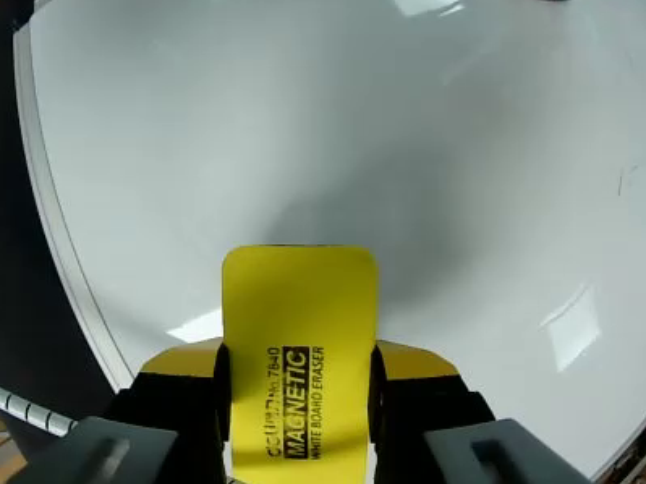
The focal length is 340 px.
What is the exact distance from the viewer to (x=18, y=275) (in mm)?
148

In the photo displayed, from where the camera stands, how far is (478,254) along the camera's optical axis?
167mm

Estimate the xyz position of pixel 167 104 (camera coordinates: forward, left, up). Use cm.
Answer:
(15.2, 8.0, 6.9)

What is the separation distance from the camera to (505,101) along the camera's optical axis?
16.5 centimetres

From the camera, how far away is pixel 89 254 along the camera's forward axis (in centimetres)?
15.1

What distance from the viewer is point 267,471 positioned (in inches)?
3.80

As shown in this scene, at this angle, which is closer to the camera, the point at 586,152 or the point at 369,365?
the point at 369,365

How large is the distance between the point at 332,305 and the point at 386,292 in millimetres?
69

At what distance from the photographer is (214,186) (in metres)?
0.155

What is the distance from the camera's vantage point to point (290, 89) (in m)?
0.156

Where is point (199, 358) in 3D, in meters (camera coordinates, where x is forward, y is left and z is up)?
(0.091, 0.035, -0.035)

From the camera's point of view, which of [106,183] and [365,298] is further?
[106,183]

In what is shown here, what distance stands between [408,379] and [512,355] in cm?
12.6

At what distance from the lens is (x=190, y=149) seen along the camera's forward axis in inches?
6.05

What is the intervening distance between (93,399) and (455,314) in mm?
212

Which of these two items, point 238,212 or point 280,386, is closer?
point 280,386

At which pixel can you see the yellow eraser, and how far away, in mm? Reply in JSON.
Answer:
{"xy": [300, 305], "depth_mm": 100}

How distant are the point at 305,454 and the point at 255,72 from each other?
0.169m
